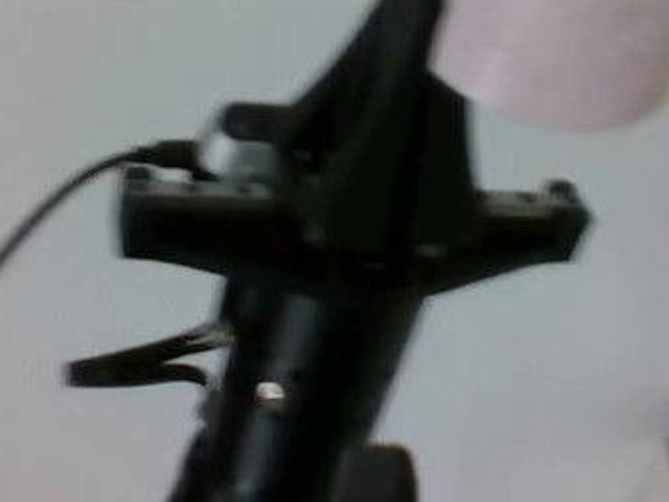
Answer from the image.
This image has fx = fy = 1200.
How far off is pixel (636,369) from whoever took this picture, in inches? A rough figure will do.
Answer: Somewhere near 32 in.
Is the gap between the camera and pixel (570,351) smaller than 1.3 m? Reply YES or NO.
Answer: YES
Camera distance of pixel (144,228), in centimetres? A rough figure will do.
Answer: Estimated at 35 cm.
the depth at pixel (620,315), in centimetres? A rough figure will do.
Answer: The camera is 79 cm from pixel (620,315).
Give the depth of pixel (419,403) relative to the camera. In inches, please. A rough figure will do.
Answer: I'd say 32 in.
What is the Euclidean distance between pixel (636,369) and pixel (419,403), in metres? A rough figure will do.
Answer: I'd say 0.15 m.
